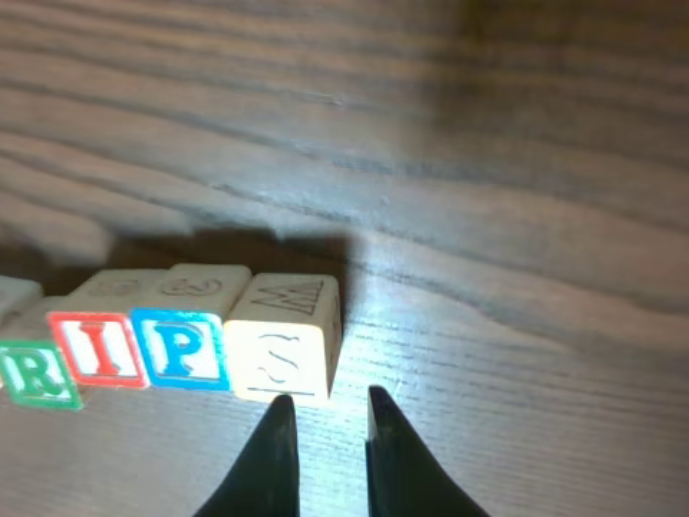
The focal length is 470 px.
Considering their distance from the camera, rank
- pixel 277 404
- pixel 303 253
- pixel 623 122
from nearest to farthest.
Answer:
pixel 277 404 → pixel 623 122 → pixel 303 253

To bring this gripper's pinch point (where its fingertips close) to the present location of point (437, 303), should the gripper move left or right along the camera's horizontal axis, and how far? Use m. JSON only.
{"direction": "right", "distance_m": 0.036}

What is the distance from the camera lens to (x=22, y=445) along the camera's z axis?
0.226 metres

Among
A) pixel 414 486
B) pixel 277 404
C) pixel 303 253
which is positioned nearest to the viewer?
pixel 414 486

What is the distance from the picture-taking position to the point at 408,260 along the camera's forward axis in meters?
0.151

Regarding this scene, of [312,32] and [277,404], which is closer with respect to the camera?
[277,404]

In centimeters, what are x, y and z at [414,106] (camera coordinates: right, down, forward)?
(1.9, -4.2, 13.1)

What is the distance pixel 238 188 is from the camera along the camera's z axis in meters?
0.149

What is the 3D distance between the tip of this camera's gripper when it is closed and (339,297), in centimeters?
6.9

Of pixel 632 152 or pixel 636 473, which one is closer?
pixel 632 152

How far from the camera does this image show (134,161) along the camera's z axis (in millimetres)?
150

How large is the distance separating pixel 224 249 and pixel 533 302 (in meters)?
0.103

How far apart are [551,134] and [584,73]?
16 mm

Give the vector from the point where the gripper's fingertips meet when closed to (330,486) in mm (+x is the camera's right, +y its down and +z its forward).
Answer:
(0, 65, 108)

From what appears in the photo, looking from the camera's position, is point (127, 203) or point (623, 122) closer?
point (623, 122)

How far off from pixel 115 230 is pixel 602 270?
16.1 centimetres

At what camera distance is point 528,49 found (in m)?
0.121

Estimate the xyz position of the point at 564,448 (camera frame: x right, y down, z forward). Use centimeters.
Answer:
(8.1, 7.0, 17.5)

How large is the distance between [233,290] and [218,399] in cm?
6.9

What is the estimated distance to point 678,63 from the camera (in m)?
0.118

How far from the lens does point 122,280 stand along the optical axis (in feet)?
0.520

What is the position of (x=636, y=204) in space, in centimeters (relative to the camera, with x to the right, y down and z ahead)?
(8.1, -1.5, 13.4)

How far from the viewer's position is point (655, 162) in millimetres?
129

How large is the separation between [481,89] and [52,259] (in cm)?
16.2

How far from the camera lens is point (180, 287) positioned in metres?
0.148

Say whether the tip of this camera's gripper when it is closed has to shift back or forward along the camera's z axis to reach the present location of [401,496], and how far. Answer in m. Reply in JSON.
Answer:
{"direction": "back", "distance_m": 0.037}

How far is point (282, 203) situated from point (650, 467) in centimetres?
16.2
